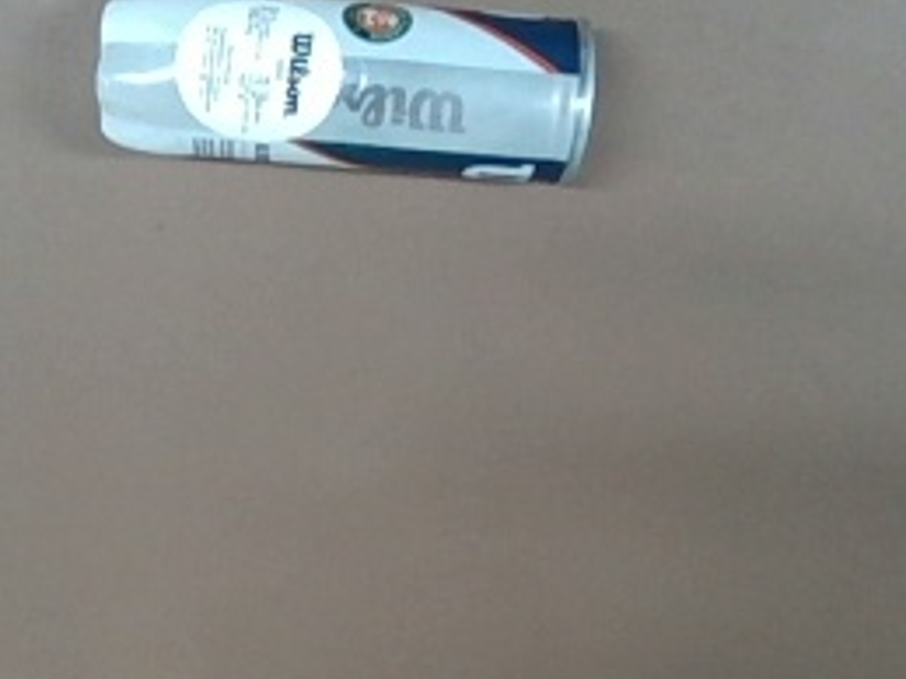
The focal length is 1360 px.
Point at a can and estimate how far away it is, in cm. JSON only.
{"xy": [211, 71], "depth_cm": 57.5}
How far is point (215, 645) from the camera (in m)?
0.717
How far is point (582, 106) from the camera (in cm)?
58.2
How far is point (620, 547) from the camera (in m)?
0.707
